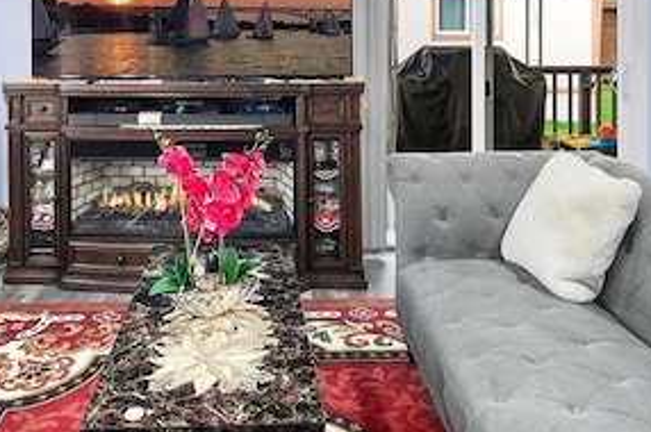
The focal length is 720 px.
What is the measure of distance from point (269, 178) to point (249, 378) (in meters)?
2.36

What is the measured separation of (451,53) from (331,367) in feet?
7.77

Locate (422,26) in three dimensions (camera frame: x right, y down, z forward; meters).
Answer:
(0.61, -1.21, 4.54)

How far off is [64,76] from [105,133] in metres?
0.49

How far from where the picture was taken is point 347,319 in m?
3.45

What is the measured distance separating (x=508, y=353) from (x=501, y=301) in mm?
356

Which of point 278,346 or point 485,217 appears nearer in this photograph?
point 278,346

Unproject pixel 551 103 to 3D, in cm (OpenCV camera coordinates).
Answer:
(154, -79, 507)

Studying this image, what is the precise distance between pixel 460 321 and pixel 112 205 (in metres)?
2.41

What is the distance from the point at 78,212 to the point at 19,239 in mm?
341

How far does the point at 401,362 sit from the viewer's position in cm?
302

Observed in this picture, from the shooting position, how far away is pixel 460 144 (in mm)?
4604

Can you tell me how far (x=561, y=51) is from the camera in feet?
16.0

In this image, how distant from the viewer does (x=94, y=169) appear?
3.92 metres

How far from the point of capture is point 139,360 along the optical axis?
182 centimetres

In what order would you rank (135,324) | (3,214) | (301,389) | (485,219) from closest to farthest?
(301,389) → (135,324) → (485,219) → (3,214)

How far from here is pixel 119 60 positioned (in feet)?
12.7

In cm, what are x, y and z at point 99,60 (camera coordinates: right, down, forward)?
(-127, -87, 389)

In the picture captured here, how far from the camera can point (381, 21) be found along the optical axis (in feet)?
13.9

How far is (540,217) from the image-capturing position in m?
2.54

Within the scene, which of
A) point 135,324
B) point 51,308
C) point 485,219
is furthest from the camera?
point 51,308

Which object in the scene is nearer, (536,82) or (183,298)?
(183,298)
